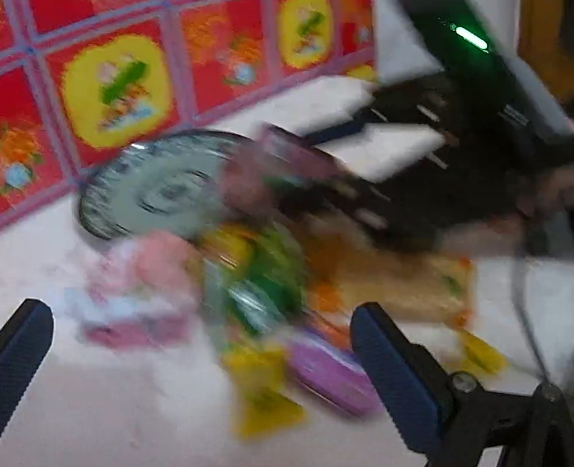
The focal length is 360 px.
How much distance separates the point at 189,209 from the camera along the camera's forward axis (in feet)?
0.940

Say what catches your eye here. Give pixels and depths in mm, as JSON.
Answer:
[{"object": "plate", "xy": [156, 192], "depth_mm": 305}]

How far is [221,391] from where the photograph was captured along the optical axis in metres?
0.177

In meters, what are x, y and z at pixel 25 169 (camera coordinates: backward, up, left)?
(-0.269, 0.058, 0.244)

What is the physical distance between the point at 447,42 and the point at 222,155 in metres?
0.266

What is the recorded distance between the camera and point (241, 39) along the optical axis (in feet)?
1.278

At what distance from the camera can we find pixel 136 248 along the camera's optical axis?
0.219 meters

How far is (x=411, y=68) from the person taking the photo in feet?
2.509

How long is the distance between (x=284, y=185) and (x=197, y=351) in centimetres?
10.7

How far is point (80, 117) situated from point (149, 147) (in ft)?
0.269

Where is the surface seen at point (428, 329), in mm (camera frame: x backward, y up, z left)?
(-203, -58, -88)

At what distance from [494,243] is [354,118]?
148mm

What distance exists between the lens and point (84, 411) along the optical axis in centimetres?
15.9

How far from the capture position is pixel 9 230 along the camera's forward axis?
0.882 ft

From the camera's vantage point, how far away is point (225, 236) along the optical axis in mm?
236

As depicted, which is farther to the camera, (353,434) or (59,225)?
(59,225)

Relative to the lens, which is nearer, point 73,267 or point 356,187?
point 356,187
